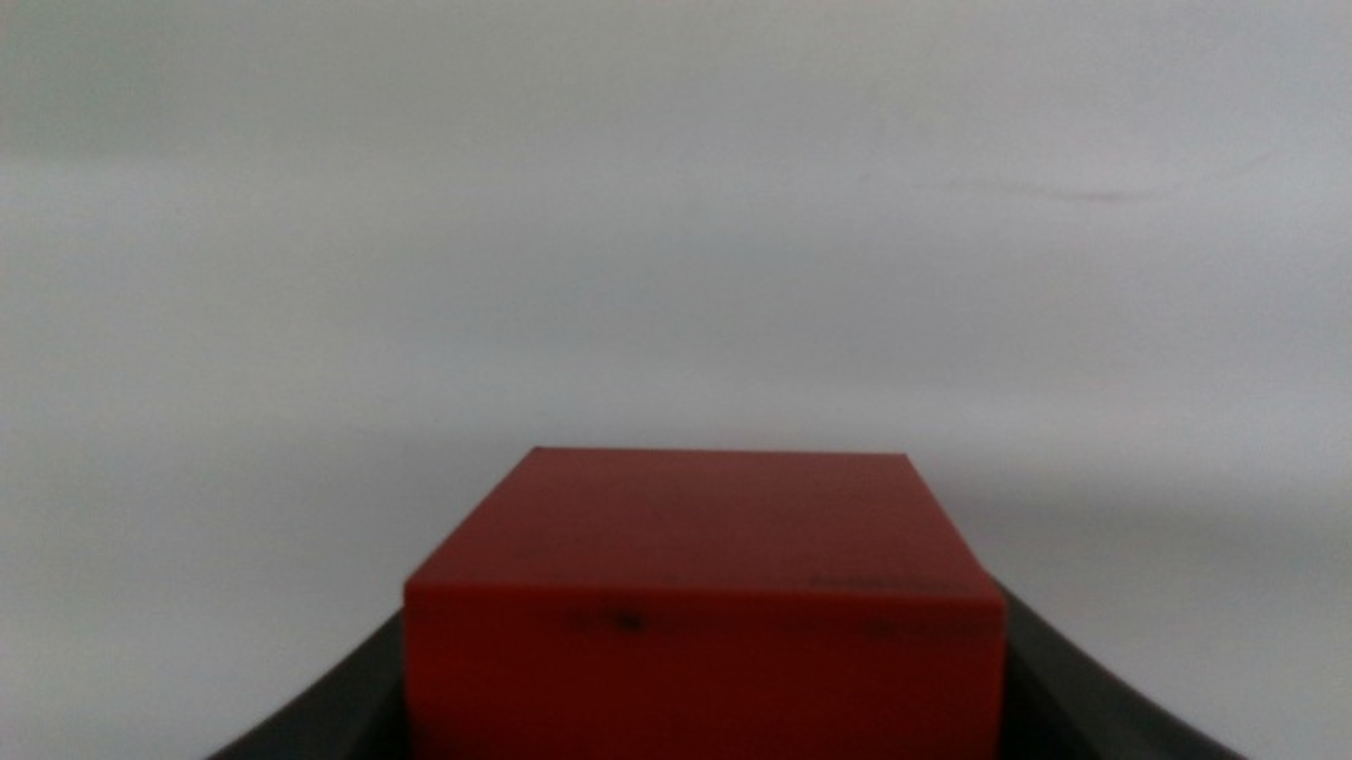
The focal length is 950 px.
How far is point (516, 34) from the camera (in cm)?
16.3
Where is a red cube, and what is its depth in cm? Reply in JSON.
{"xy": [708, 581], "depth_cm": 8.9}
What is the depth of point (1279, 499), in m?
0.162
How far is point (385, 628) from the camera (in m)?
0.098
